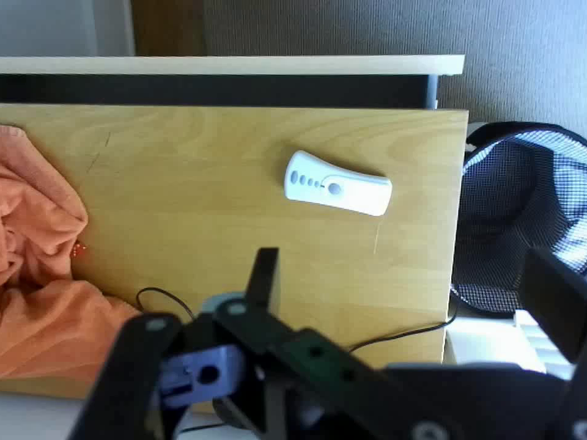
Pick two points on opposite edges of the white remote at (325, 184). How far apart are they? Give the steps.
True size ≈ 13.0 cm
Edge pixels: (286, 172), (387, 204)
Apparent size = √((387 − 286)² + (204 − 172)²) = 106 px
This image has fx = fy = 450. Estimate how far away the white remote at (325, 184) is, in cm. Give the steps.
Depth = focal length × true size ÷ apparent size = 450 × 13.0 ÷ 106 = 55.2 cm
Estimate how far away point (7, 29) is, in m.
0.902
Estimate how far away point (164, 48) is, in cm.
131.7
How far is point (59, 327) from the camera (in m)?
0.640
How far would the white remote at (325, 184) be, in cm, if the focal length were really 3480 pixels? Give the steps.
Depth = focal length × true size ÷ apparent size = 3480 × 13.0 ÷ 106 = 426.8 cm
